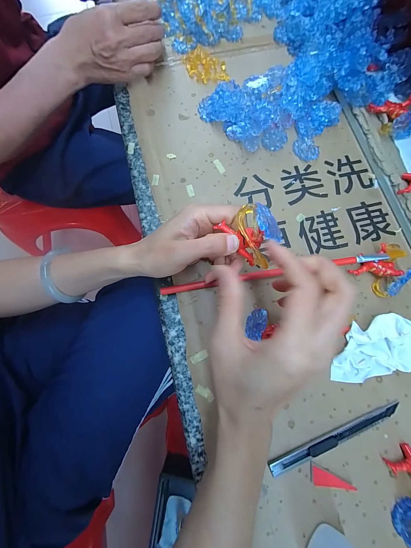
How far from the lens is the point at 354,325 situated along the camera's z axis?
0.817ft

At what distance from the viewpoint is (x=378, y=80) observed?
0.991ft

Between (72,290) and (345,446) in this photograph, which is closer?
(345,446)

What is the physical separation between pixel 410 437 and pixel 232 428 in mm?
194

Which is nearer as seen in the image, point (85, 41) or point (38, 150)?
point (85, 41)

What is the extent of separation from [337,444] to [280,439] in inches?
2.01

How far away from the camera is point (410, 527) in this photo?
0.21 metres

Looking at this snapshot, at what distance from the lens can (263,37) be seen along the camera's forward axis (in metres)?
0.36

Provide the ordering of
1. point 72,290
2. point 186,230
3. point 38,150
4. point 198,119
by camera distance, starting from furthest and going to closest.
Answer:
point 38,150 > point 198,119 > point 72,290 > point 186,230

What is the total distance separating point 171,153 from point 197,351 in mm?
243

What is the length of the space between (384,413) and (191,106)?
0.42m

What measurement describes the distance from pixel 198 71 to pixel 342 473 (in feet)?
1.64

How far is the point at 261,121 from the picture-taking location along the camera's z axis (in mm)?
300

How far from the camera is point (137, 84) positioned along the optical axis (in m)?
0.33

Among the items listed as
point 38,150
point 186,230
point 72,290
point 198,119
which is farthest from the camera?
point 38,150

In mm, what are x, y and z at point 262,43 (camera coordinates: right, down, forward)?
(85, -346, 356)

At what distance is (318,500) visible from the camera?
0.698 ft

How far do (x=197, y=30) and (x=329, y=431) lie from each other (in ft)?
1.74

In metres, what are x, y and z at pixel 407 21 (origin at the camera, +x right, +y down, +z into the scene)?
(0.246, -0.307, 0.291)

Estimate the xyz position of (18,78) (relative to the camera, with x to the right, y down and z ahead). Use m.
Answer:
(-0.235, -0.244, 0.294)

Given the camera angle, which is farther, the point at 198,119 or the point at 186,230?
the point at 198,119

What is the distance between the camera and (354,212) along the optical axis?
0.938 feet

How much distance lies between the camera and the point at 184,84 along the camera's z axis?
1.086 ft
